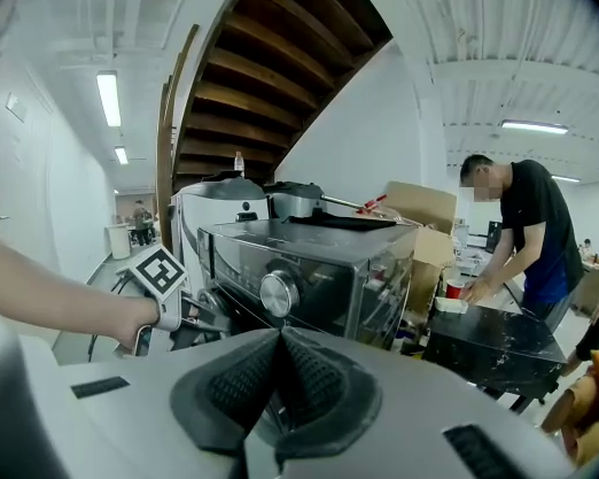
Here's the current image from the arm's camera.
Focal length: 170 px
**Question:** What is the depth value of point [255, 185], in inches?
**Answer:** 40.9 in.

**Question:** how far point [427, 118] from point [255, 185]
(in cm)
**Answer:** 148.8 cm.

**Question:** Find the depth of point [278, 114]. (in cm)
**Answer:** 147.8 cm.

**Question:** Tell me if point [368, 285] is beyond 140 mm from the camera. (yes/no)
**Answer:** Yes.

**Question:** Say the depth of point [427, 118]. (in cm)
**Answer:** 109.7 cm.

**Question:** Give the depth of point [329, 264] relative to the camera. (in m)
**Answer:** 0.200 m.

